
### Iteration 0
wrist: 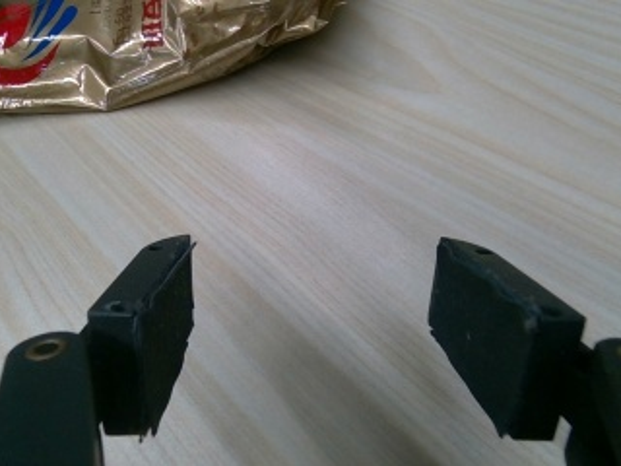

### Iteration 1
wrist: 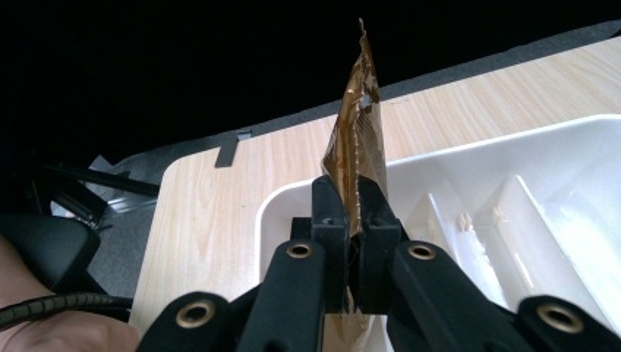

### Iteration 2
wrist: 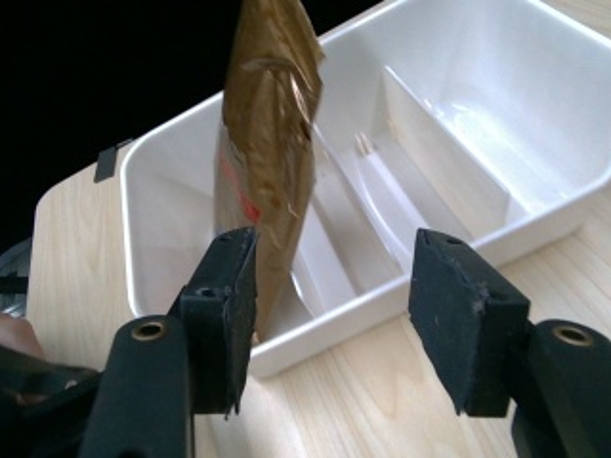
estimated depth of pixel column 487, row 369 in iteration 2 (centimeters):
7.5
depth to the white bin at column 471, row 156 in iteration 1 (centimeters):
20.1
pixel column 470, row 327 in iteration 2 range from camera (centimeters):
7.5
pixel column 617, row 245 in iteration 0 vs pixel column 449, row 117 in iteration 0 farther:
pixel column 449, row 117 in iteration 0
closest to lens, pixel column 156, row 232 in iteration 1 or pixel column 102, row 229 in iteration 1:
pixel column 156, row 232 in iteration 1
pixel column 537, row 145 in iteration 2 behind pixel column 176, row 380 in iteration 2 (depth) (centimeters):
19.5
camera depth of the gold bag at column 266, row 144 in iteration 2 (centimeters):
16.0
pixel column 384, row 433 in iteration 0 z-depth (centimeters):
11.3
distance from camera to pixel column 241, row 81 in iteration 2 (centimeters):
16.1
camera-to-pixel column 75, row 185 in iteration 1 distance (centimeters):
124.4
